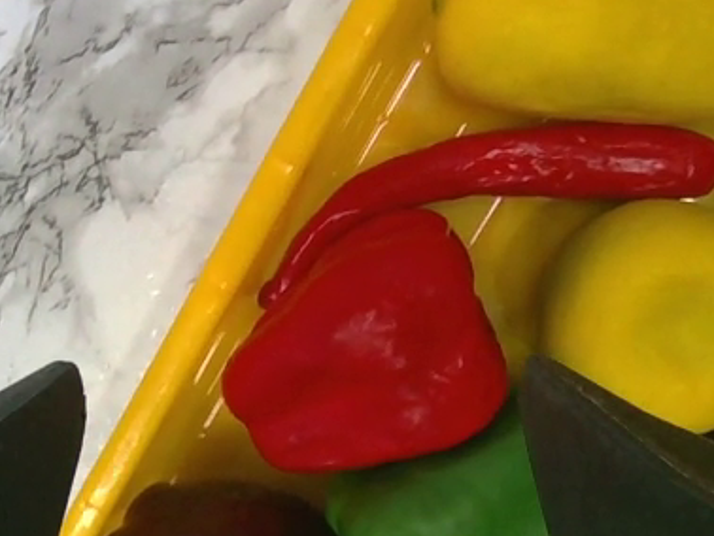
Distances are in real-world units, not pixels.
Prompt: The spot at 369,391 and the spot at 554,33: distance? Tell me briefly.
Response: Roughly 4 inches in a straight line.

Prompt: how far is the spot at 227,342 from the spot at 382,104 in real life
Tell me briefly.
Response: Looks like 4 inches.

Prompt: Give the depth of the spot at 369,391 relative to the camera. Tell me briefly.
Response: Somewhere near 8 inches.

